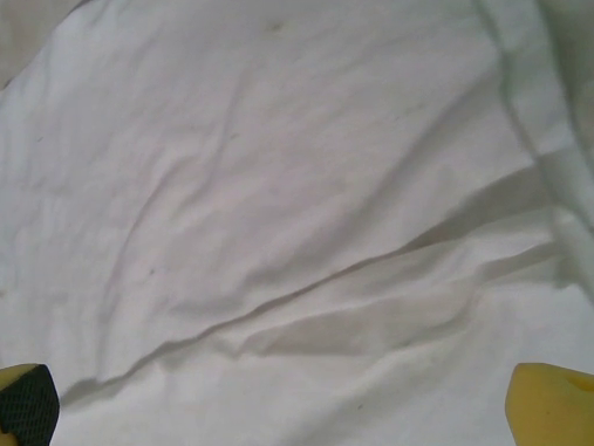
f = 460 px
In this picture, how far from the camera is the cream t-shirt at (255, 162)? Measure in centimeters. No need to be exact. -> 21 cm.
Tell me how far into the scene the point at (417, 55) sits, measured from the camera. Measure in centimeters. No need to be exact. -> 17 cm.
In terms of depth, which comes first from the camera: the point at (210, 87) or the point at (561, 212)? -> The point at (561, 212).
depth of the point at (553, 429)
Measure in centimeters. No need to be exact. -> 8 cm.
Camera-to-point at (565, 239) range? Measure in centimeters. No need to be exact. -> 16 cm.
